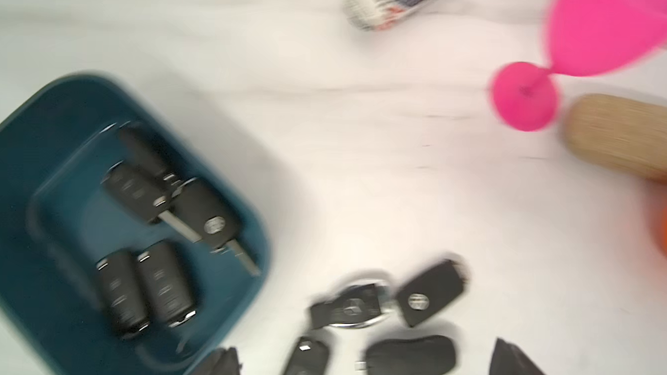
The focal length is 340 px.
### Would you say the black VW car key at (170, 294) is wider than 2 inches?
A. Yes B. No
B.

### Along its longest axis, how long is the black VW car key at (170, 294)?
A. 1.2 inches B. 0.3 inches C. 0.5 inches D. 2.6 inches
D.

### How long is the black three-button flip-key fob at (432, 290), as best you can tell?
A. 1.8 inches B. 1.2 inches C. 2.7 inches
C.

